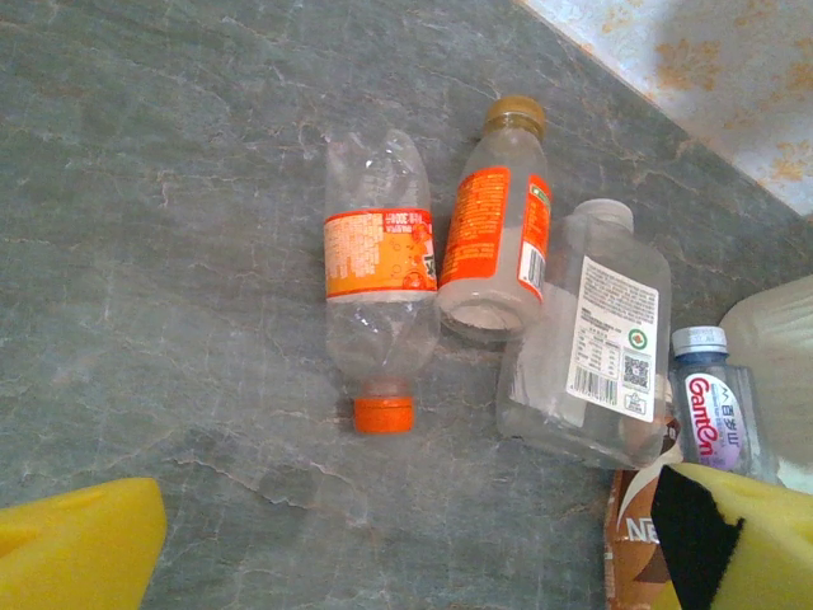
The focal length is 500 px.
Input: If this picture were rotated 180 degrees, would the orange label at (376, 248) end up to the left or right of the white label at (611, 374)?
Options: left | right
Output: right
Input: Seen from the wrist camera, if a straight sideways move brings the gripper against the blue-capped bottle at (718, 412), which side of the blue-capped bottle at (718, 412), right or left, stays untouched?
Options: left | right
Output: right
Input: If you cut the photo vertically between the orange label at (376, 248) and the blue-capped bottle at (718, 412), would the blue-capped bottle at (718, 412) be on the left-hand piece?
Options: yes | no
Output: no
